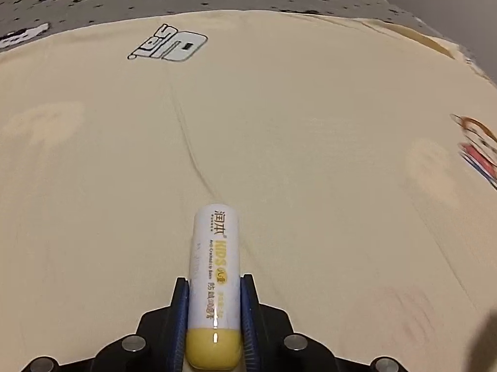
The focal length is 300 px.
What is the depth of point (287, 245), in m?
0.146
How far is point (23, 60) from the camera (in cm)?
24.9
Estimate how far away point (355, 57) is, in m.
0.287
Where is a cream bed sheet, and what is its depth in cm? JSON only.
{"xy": [67, 188], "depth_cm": 15.9}
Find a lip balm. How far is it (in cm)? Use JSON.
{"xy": [215, 281], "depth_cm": 11.1}
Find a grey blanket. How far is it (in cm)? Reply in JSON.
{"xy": [165, 0], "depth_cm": 36.2}
